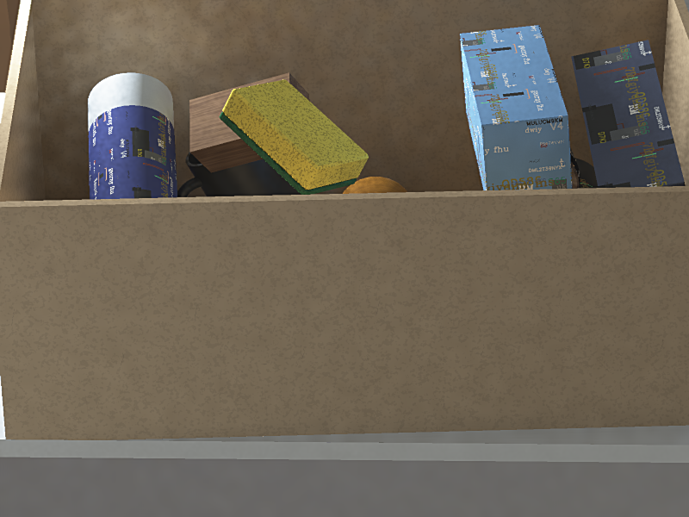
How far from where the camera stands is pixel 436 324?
2057 millimetres

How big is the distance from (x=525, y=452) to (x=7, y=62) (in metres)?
2.117

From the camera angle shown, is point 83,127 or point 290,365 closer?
point 290,365

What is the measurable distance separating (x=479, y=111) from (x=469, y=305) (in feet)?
0.528

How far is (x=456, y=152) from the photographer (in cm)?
242.2

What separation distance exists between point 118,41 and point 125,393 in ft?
1.353

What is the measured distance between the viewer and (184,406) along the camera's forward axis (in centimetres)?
208.7

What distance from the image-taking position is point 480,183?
244.0 cm

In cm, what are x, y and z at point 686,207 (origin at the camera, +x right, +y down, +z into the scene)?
(26.9, -4.0, 201.2)

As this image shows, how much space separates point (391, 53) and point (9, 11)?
4.402 feet

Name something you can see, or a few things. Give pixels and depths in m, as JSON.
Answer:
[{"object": "sponge", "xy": [294, 137], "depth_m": 2.119}]

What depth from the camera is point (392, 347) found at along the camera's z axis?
81.35 inches

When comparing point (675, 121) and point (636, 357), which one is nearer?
point (636, 357)

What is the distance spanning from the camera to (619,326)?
206.4 cm

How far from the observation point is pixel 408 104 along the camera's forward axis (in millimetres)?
2395

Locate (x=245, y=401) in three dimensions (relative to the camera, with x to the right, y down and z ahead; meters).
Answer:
(-0.081, 0.117, 2.087)

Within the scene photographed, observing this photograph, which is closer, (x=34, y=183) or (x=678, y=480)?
(x=678, y=480)

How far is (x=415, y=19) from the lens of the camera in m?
2.351
